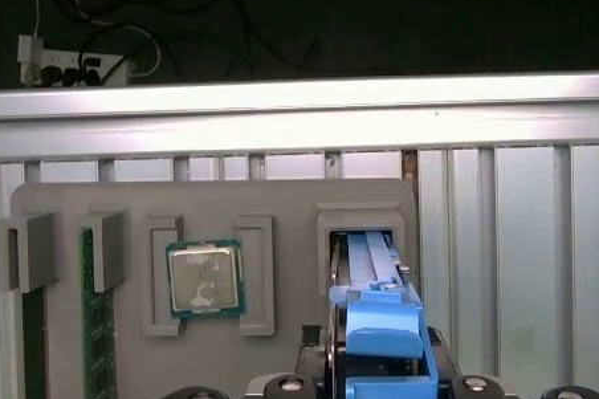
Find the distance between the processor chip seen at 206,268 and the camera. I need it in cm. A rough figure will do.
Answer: 25 cm
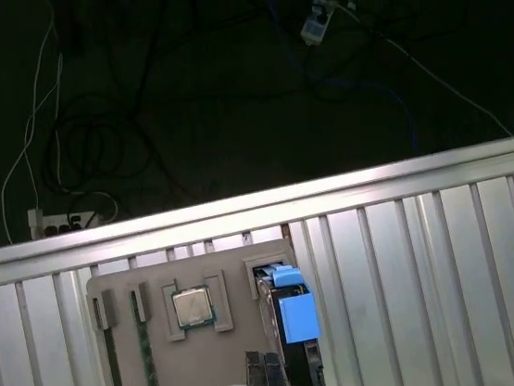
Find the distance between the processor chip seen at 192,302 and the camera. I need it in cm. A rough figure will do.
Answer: 35 cm
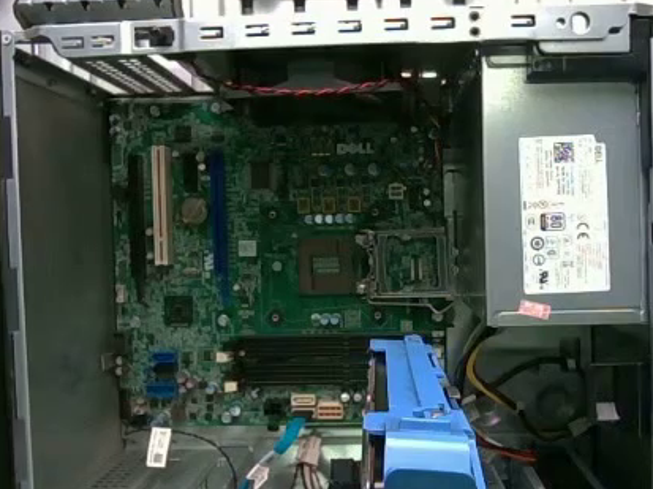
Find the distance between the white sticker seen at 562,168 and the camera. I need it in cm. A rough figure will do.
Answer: 31 cm
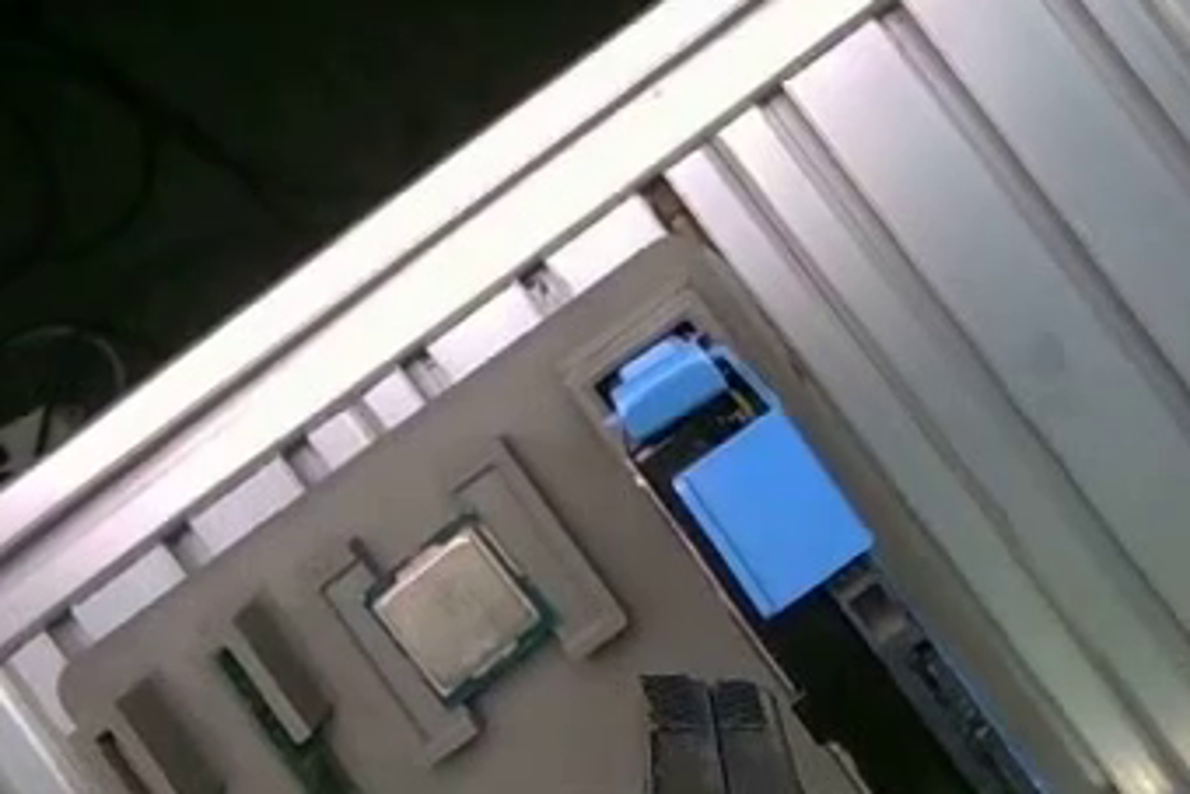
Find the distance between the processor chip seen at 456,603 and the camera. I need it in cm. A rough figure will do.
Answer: 35 cm
